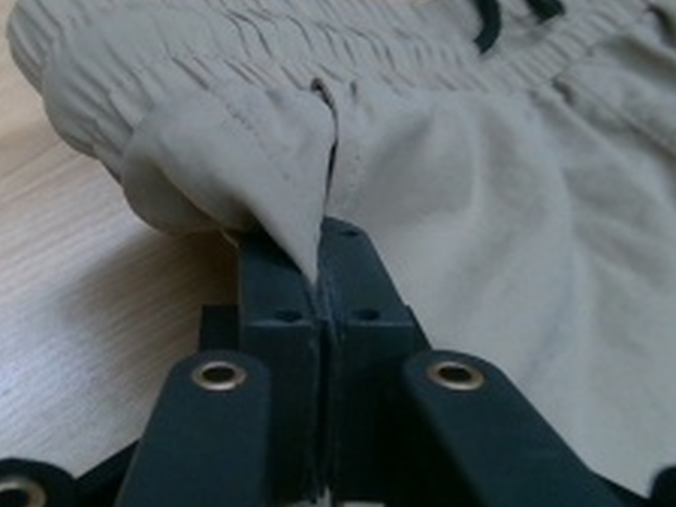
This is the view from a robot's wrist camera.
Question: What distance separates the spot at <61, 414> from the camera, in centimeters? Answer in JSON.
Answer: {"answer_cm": 15.1}

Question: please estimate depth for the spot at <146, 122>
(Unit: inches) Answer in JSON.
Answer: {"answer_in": 4.5}

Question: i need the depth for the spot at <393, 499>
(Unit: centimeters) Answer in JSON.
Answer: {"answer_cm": 8.2}

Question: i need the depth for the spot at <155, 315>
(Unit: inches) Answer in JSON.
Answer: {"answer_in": 6.7}

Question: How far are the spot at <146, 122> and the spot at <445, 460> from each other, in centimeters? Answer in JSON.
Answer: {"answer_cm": 7.9}

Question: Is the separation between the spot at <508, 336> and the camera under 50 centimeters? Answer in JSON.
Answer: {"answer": true}

